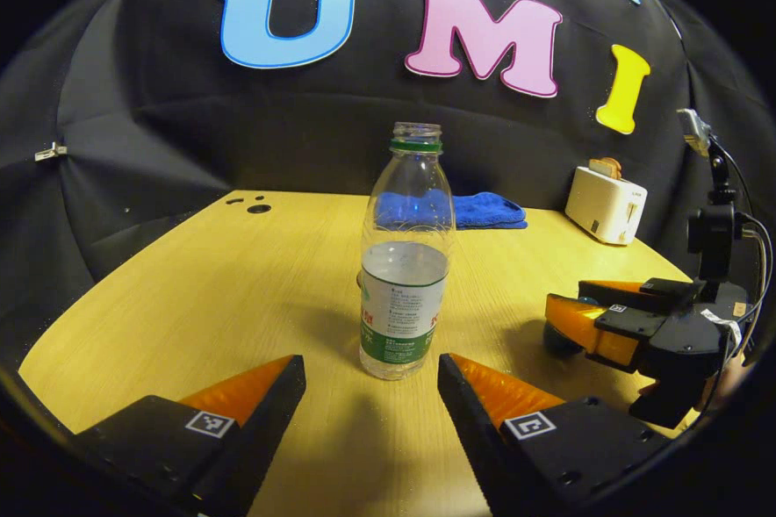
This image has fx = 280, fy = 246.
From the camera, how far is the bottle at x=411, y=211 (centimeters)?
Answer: 16.1 cm
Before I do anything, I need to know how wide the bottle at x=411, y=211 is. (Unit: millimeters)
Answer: 57 mm
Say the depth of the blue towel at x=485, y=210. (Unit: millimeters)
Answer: 560 mm
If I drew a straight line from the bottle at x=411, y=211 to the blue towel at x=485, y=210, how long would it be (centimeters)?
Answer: 46.1 cm
